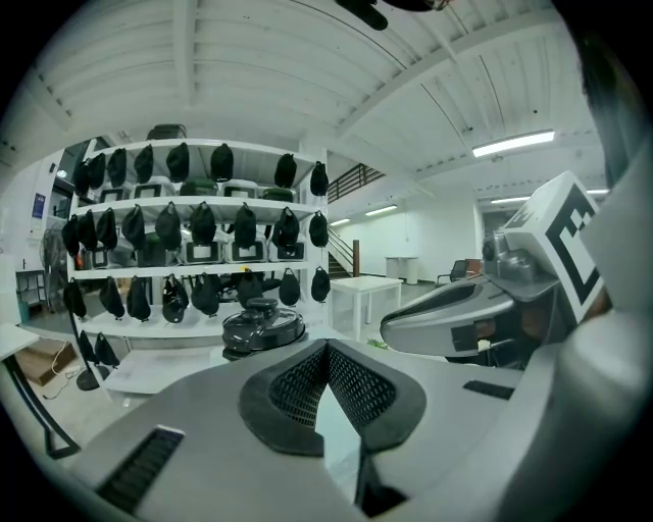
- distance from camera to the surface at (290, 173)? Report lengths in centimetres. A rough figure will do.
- Approx. 97 centimetres
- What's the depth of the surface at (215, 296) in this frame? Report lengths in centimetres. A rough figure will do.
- Approx. 79 centimetres
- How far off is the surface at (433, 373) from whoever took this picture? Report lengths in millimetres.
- Approx. 50 millimetres
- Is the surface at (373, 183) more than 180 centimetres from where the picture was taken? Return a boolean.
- True
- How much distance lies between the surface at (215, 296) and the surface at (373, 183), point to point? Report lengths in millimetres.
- Approx. 4054 millimetres
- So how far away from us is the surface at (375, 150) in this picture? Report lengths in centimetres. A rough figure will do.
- Approx. 220 centimetres
